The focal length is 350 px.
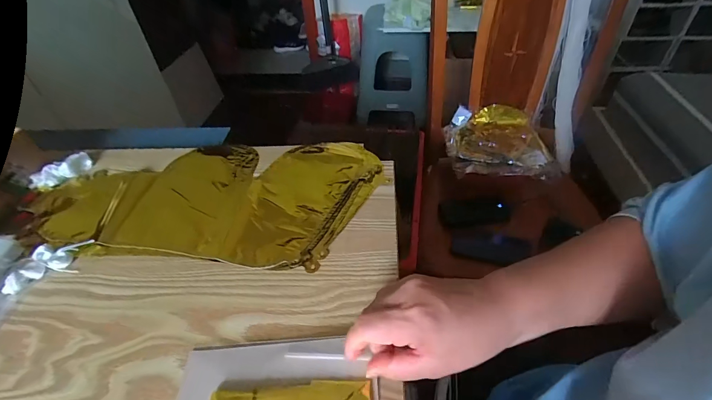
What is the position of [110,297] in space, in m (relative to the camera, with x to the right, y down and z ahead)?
(-0.255, 0.101, 0.367)

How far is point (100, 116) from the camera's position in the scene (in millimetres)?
1428

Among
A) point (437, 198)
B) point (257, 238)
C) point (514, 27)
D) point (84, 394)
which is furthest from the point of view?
point (437, 198)

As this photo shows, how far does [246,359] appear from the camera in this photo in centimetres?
30.5

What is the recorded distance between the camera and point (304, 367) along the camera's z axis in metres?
0.294

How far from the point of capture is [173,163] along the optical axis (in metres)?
0.516

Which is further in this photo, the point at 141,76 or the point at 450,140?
the point at 141,76

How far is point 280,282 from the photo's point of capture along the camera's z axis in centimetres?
36.4

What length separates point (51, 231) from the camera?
0.438m

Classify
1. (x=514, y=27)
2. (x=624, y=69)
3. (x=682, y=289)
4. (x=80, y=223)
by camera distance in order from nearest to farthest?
(x=682, y=289) < (x=80, y=223) < (x=514, y=27) < (x=624, y=69)

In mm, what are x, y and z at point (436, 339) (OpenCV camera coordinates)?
(55, 96, 242)

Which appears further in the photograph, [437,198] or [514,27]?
[437,198]

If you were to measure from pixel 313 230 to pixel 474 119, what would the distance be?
2.429 ft

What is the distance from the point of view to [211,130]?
0.610m

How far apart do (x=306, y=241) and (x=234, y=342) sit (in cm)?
12.5

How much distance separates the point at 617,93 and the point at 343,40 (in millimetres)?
1370

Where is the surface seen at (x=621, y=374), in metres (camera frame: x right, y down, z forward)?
(0.167, 0.110, 0.222)

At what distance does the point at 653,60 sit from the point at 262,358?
8.167 feet

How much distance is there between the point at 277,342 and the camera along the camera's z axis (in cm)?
31.4

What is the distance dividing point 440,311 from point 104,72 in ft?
5.176

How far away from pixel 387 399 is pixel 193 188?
0.353 m

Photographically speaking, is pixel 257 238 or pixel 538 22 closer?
pixel 257 238

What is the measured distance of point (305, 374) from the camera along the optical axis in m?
0.291
